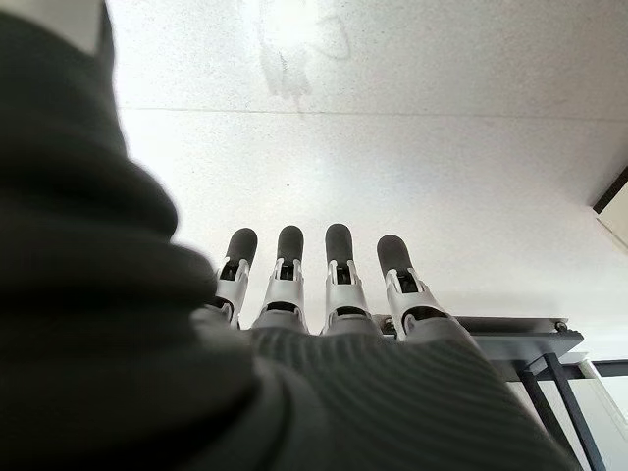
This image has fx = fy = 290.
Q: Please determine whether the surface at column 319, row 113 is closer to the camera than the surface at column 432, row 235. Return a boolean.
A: True
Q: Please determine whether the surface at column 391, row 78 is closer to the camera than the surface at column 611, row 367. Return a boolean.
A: True
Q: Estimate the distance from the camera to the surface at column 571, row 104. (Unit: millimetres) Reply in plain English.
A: 563mm from the camera.
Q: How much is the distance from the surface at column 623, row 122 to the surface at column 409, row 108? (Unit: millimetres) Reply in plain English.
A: Just about 458mm.
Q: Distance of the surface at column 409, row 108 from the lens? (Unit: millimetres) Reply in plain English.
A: Approximately 574mm.
